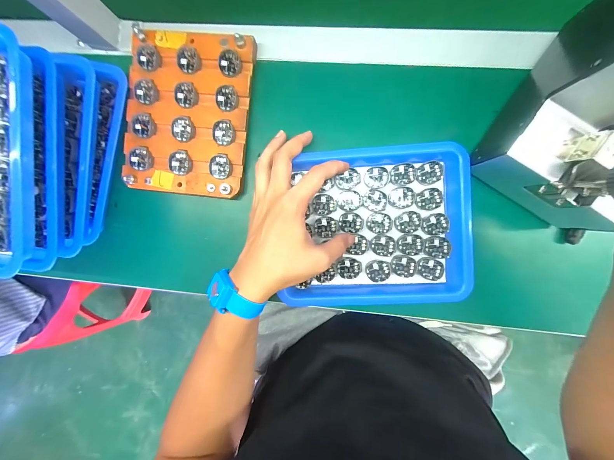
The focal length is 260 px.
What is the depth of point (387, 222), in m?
0.29
